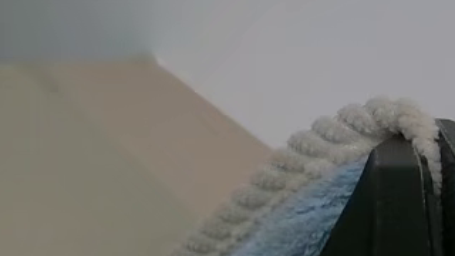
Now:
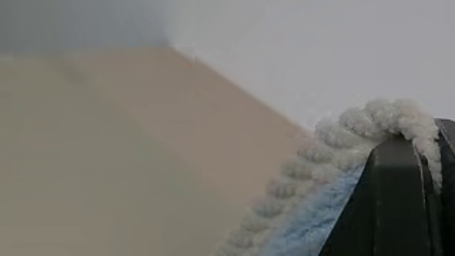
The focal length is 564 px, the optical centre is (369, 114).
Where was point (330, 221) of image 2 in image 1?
on the gripper
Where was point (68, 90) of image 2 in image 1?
[47, 106]
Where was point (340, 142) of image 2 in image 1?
moved
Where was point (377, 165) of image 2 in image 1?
on the gripper
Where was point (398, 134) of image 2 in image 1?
on the gripper
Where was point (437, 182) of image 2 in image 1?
on the gripper
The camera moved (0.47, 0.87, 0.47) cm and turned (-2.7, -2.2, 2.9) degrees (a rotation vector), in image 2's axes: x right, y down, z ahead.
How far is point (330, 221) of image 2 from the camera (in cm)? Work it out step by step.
Match in image 1: it moves with the camera, so can't triangulate
Depth ~ 9.6 cm
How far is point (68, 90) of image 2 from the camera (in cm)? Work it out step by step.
Match in image 1: (47, 106)
Lens distortion: small
Corrected for the turn = (47, 106) rotated by (2.7, 2.2, -2.9) degrees = (74, 95)
Disparity in x = 74 - 68 = 6 px, too small to triangulate
Depth ~ 82.3 cm
